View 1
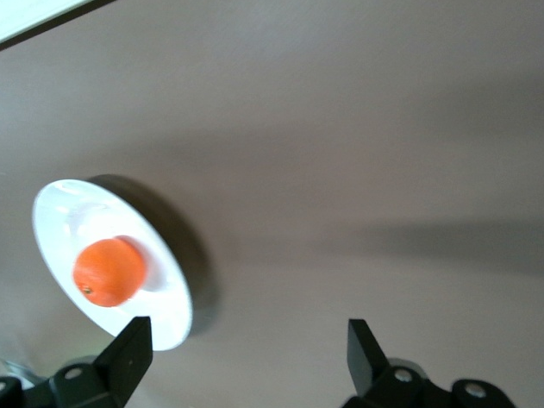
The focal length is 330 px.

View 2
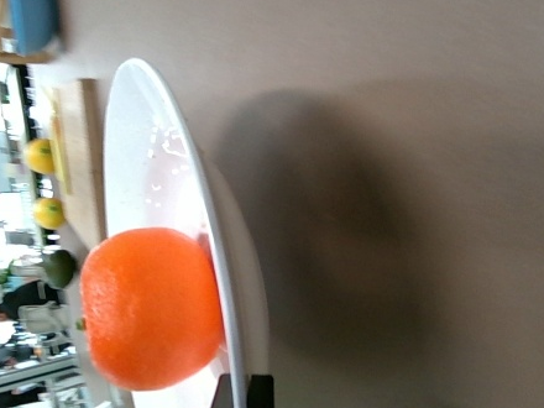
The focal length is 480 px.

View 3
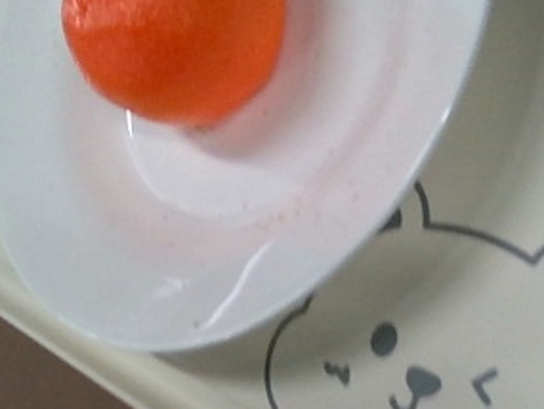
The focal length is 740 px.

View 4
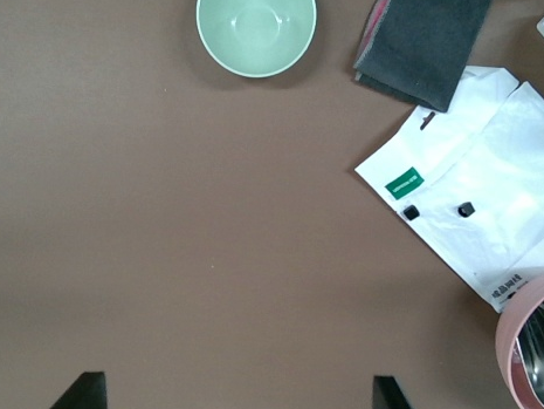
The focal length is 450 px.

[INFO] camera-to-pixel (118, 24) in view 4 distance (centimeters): 50.1
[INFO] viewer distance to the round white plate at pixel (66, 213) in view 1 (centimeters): 37.6
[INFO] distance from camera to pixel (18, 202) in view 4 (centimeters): 53.0
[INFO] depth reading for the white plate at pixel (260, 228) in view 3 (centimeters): 25.0
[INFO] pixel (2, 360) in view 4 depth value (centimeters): 56.2
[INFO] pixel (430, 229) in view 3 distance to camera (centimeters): 21.8
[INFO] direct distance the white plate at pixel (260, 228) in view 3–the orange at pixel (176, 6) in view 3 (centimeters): 7.3
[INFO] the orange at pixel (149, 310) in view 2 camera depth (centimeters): 18.2
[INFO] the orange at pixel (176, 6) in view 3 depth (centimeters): 23.1
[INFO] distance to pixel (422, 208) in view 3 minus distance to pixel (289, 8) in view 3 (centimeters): -5.1
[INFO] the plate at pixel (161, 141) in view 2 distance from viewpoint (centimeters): 23.9
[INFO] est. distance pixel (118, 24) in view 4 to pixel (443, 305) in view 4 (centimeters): 50.5
